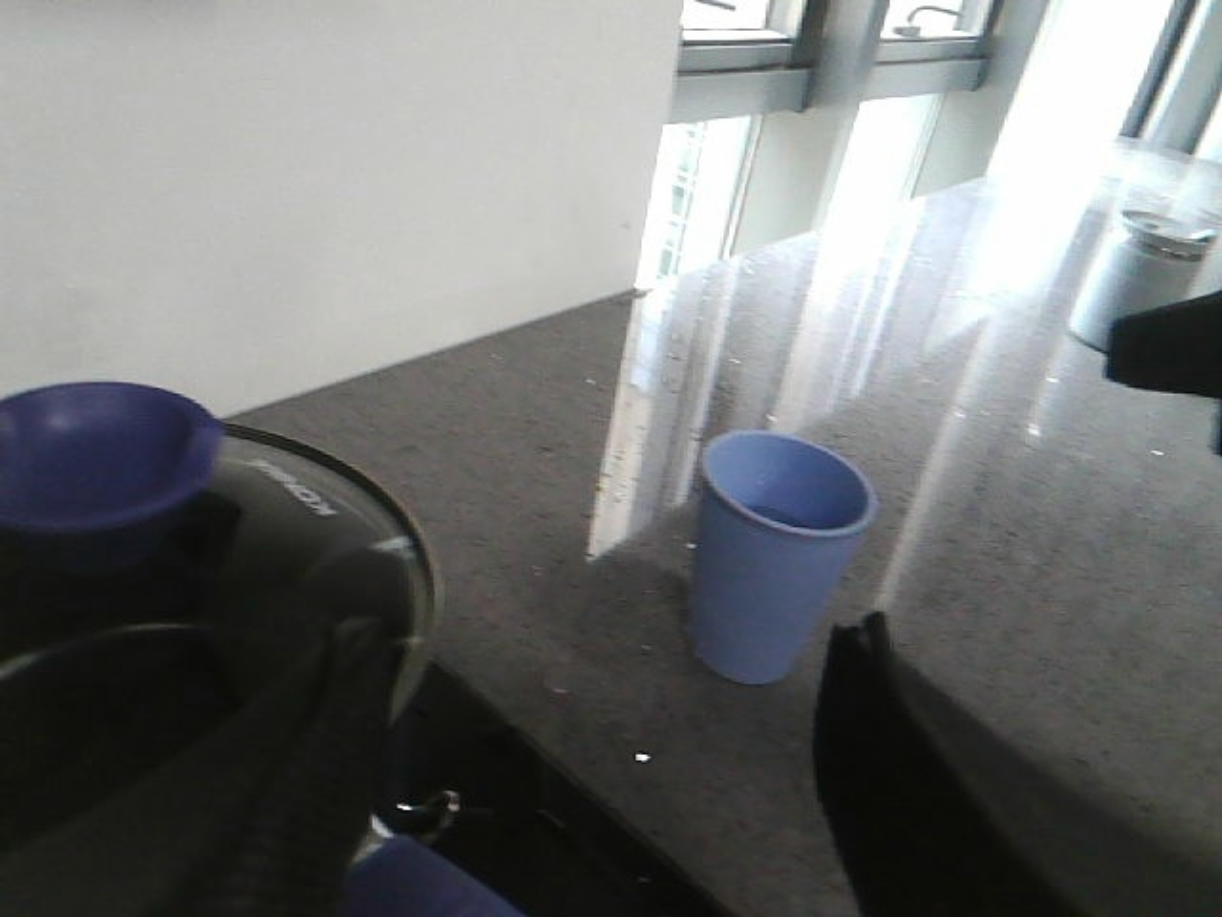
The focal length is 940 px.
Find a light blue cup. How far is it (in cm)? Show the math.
Pixel: (787, 507)
Opposite edges: (698, 653), (810, 443)
Span in the image = √((810 - 698)² + (653 - 443)²) = 238 px
Real span ≈ 12.1 cm
Distance = focal length · real span / span in the image = 940 · 12.1 / 238 = 47.8 cm
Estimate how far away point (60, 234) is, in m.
0.453
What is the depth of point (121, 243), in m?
0.478
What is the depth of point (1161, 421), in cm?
82.9
